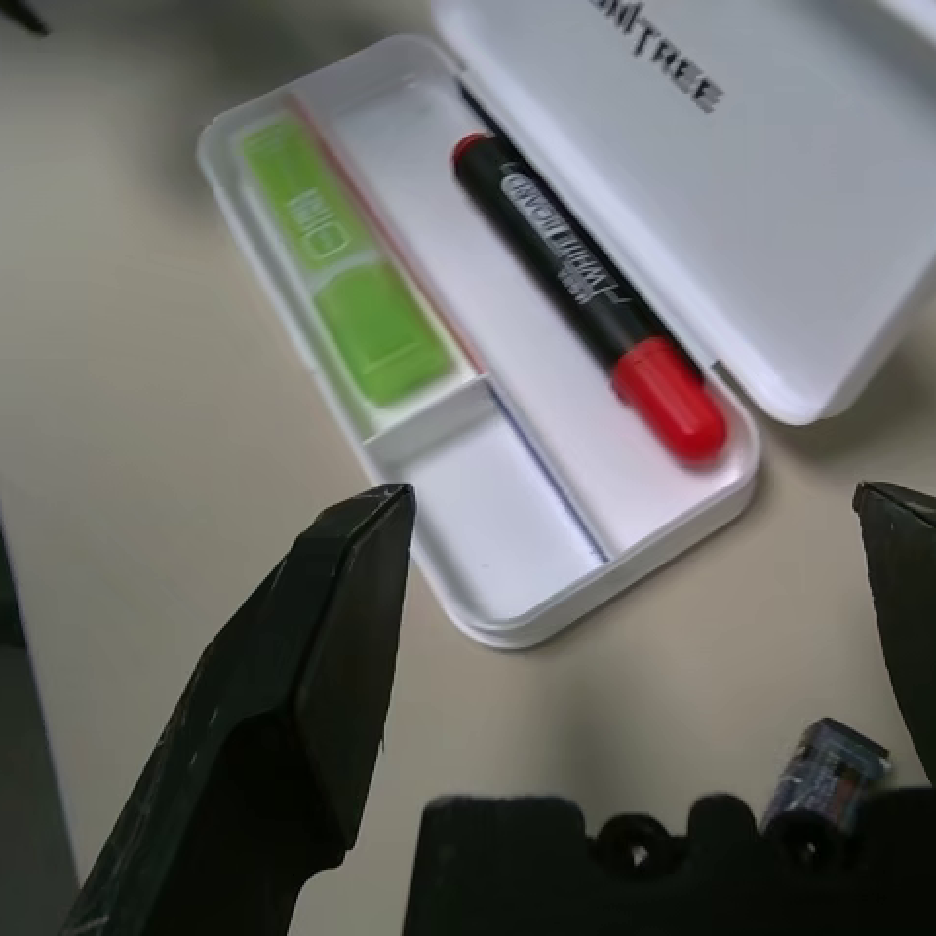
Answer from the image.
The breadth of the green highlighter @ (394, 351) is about 0.022 m.
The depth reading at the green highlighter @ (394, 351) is 0.203 m.
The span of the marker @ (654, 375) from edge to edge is 0.018 m.
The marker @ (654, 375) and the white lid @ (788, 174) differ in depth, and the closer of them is the white lid.
